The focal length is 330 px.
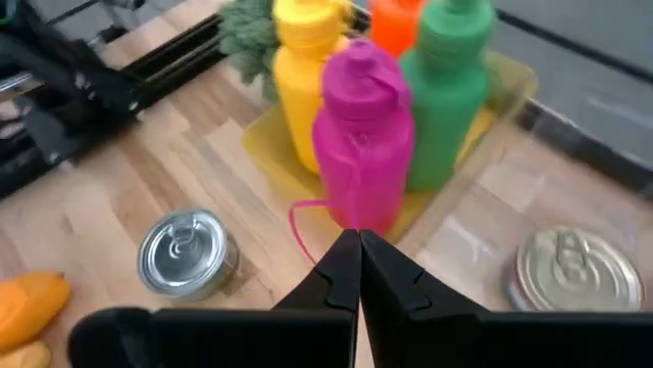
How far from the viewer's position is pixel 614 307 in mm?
237

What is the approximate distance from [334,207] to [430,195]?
0.126 metres

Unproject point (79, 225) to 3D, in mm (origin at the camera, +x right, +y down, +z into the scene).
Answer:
(-279, 45, 372)

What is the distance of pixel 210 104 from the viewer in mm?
445

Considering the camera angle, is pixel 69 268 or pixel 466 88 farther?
pixel 69 268

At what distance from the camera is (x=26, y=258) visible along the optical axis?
358mm

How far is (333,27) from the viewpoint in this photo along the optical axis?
0.225 m

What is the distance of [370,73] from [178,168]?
11.81 inches

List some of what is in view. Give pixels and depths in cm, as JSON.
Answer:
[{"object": "gold-lidded can", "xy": [566, 268], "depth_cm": 25.7}, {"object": "magenta bottle", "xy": [363, 153], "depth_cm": 21.2}]

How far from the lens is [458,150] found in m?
0.288

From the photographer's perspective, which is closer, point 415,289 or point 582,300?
point 415,289

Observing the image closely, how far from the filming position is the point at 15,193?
40.3 centimetres

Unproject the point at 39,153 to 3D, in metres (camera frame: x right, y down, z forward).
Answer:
(-0.351, -0.039, 0.402)

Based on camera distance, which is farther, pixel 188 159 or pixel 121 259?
pixel 188 159

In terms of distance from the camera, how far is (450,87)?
0.231 m

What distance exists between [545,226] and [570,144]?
10.0 cm

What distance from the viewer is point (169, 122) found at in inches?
17.17

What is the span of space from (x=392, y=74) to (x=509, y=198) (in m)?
0.227
